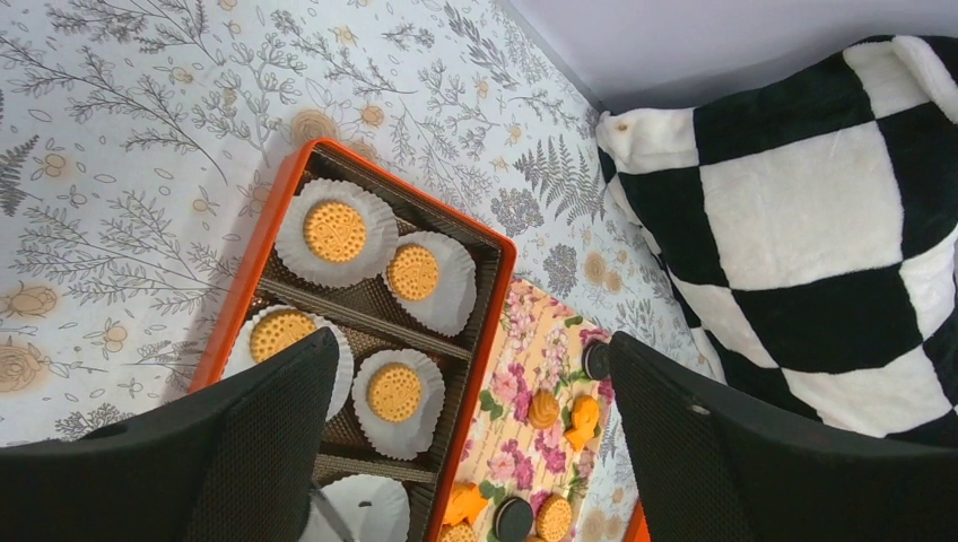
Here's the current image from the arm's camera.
TCP lateral offset to the black cookie near <513, 514> = Right 1.3 inches.
the floral tray near <520, 462> left/right of gripper = Right.
